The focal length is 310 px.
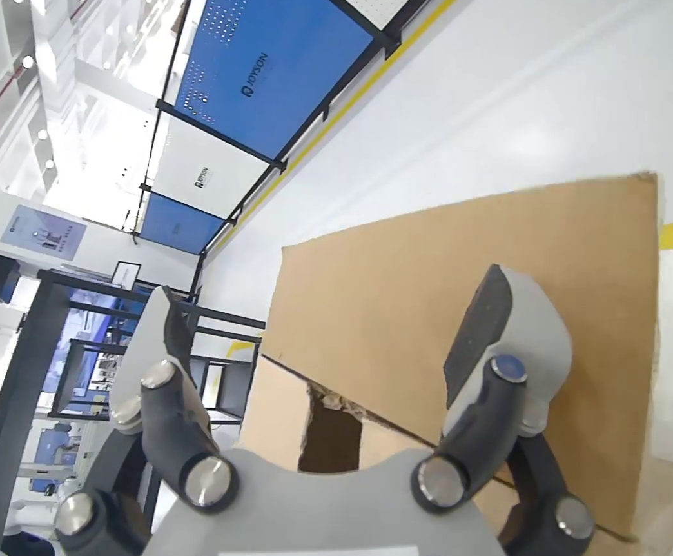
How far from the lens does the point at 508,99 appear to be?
1073mm

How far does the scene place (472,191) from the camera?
1.122 meters

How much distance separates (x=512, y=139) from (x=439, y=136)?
0.379 m

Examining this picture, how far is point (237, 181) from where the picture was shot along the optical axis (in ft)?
10.254

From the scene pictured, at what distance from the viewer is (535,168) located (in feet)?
3.078

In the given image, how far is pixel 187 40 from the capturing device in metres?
1.828

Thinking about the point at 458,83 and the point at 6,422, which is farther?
the point at 458,83

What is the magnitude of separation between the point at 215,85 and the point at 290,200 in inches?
39.99

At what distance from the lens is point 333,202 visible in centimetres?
200.6

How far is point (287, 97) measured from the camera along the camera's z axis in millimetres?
2217

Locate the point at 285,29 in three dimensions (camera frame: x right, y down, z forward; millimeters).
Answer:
(-324, -1509, 1764)

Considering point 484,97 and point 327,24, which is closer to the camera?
point 484,97

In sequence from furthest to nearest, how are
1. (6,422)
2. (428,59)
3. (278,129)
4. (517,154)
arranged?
(278,129) > (428,59) > (517,154) > (6,422)

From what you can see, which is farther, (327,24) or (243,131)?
(243,131)

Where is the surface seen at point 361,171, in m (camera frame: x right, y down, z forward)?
(0.130, -0.611, 1.809)

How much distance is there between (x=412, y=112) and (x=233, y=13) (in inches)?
48.68

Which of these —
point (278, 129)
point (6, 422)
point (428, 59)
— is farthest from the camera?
point (278, 129)

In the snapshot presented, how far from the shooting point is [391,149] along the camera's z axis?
1615mm

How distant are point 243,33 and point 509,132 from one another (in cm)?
172.5

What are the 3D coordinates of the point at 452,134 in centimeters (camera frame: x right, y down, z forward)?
(48.4, -59.7, 127.4)

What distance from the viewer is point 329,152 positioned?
7.378ft

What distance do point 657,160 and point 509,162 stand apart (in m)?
0.404

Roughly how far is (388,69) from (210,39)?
45.12 inches
